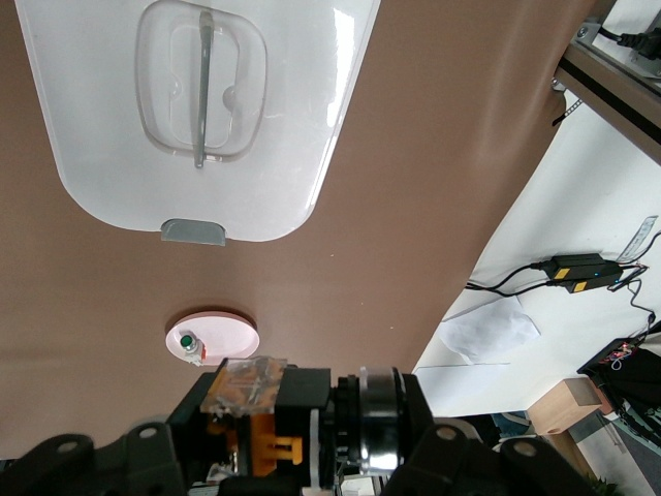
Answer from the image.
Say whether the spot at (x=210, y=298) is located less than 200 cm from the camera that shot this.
yes
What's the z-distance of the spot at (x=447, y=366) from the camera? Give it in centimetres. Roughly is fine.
about 111 cm
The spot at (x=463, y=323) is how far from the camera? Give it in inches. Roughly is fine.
about 37 in
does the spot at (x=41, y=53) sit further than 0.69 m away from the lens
no
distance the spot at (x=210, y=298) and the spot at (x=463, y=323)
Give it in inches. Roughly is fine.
about 23 in
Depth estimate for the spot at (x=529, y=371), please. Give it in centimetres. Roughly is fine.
about 122 cm
